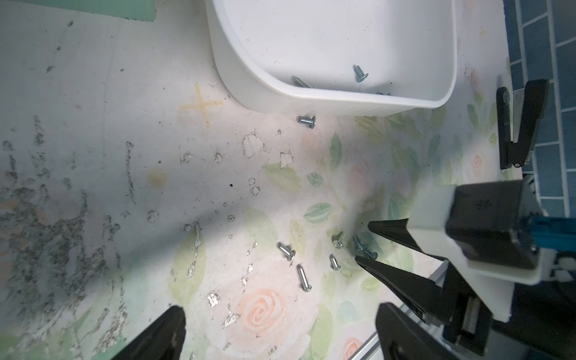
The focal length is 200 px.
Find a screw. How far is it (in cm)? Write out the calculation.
Location: (307, 286)
Edge pixels: (296, 265), (308, 291)
Apparent span = √((308 - 296)² + (291 - 265)²) = 29 px
Actual span ≈ 3.0 cm
Distance = focal length × actual span / apparent span = 200 × 3.0 / 29 = 20.7 cm
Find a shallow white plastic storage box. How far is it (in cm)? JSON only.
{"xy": [277, 40], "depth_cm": 18.7}
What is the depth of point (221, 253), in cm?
17.1
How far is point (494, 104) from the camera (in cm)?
41.2
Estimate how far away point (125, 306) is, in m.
0.14
